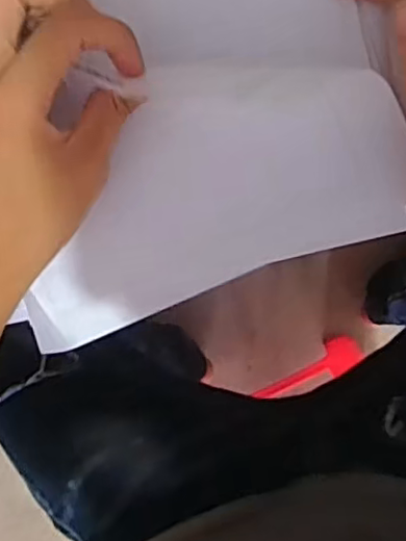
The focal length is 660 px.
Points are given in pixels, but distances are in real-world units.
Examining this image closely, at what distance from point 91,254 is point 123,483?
0.321 m

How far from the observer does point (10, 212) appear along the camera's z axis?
0.275m

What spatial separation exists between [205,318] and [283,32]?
0.800m

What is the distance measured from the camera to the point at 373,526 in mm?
471

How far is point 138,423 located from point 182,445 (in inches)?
1.68

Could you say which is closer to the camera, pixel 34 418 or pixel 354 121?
pixel 354 121

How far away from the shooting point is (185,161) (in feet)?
1.054

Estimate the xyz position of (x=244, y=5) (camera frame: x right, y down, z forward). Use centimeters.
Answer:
(2.0, -12.8, 30.9)

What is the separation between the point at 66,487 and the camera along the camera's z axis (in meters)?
0.588

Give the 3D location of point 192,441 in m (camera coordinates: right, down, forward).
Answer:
(-0.010, 0.148, 0.591)

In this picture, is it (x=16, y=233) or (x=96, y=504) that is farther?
(x=96, y=504)

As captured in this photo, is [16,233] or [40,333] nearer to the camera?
[16,233]

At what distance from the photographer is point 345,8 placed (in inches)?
11.84

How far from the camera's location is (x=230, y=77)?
1.031 feet

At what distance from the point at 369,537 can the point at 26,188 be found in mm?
343

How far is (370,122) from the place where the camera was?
0.997 feet

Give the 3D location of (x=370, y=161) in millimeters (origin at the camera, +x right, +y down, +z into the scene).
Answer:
(78, -51, 307)

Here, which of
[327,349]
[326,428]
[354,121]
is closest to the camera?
[354,121]

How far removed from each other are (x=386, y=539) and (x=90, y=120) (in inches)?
13.78

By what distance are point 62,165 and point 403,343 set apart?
0.394 metres

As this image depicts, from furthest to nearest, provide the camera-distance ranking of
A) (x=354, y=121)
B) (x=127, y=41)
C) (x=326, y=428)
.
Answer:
1. (x=326, y=428)
2. (x=354, y=121)
3. (x=127, y=41)

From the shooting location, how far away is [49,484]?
0.597 metres

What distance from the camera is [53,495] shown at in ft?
1.951
